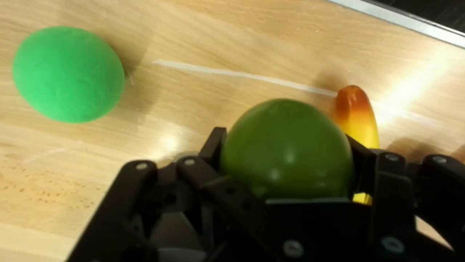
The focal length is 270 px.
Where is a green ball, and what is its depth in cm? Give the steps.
Pixel: (68, 73)
Edges: (48, 116), (88, 31)
Apparent size = sqrt((88 - 48)^2 + (116 - 31)^2) = 94 px
Physical size: about 5.6 cm
Depth = focal length * physical size / apparent size = 270 * 5.6 / 94 = 16.1 cm
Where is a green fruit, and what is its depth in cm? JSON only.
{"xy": [286, 153], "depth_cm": 11.0}
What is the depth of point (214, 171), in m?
0.107
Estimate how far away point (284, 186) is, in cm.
10.8
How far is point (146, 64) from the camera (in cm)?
19.8
